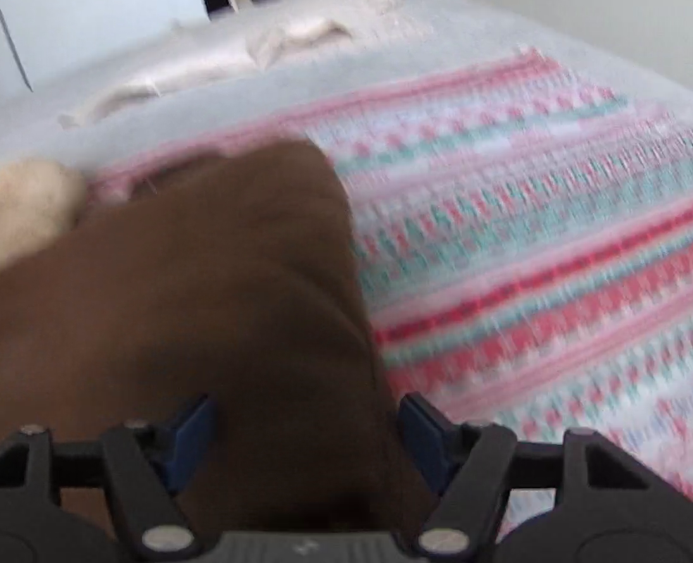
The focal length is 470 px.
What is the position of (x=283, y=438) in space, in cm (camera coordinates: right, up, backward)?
(-2.0, -5.0, -14.5)

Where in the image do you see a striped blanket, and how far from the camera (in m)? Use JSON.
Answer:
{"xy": [584, 265], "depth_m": 0.218}

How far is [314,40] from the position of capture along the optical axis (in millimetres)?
608

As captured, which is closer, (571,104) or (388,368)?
(388,368)

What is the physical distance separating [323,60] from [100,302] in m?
0.49

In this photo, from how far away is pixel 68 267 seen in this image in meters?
0.21

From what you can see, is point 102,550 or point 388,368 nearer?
point 102,550

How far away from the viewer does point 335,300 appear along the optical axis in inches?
7.19

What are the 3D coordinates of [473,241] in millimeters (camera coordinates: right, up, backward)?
(67, 21, -241)

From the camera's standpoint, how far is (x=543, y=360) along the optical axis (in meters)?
0.18

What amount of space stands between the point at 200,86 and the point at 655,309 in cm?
59.1

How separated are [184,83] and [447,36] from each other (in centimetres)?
37.1

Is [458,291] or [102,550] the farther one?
[458,291]

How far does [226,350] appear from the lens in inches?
6.47

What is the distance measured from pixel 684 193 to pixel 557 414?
0.660 feet

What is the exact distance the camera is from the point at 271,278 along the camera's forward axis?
18.3 centimetres

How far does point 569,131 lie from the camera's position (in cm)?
32.4

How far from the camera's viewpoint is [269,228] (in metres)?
0.21
